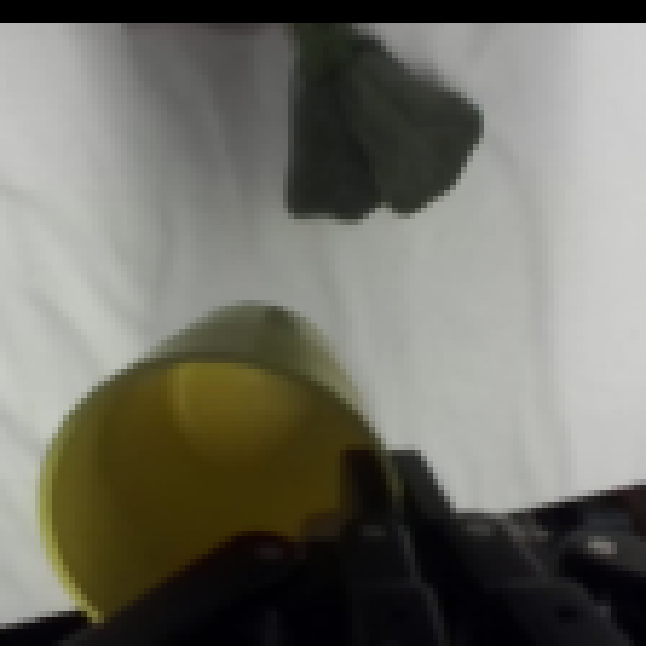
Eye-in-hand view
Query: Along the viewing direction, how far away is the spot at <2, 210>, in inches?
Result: Roughly 15in from the viewpoint.
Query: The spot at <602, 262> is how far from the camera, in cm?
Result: 45cm, roughly.
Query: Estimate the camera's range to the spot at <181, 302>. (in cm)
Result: 42cm from the camera.
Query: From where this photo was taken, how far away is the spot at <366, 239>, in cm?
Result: Somewhere near 42cm.
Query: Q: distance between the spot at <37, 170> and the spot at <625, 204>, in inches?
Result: It's about 13in.
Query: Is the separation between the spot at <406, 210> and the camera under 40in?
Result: yes
